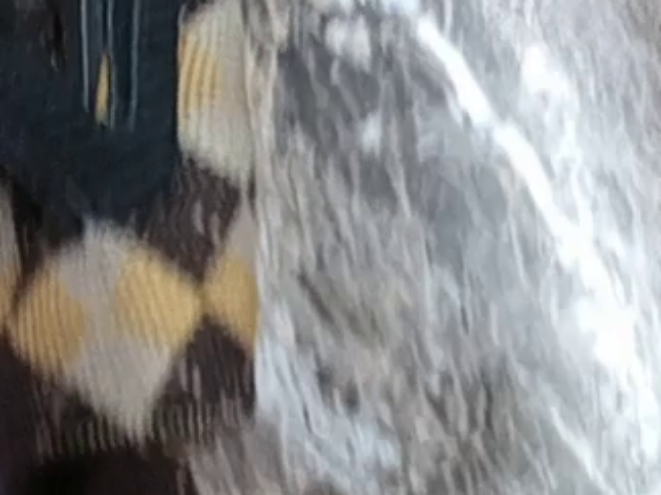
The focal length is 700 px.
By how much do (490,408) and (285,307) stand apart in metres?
0.044

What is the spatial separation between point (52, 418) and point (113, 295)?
0.067 feet

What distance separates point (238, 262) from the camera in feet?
0.357

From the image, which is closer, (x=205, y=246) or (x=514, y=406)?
(x=205, y=246)

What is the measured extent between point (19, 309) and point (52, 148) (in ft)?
0.093

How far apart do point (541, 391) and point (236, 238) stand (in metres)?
0.068

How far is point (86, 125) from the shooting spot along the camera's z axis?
9.9 cm

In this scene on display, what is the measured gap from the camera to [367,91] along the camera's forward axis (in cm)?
13.7

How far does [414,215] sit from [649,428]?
0.066 m

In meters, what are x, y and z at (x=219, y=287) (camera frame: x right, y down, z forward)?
(-0.017, 0.006, 0.105)

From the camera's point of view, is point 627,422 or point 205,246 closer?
point 205,246

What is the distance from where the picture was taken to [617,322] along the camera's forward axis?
133mm

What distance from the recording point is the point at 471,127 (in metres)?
0.136

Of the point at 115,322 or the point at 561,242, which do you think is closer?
the point at 115,322

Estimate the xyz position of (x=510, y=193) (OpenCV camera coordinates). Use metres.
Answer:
(0.035, -0.010, 0.135)

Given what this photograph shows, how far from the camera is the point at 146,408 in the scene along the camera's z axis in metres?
0.094

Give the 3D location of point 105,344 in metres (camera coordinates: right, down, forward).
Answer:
(-0.033, 0.014, 0.098)

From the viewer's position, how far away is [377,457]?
0.439 feet

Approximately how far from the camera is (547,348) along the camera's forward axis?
0.133 metres

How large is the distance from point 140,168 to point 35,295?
26mm

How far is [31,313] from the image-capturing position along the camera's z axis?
0.337 feet
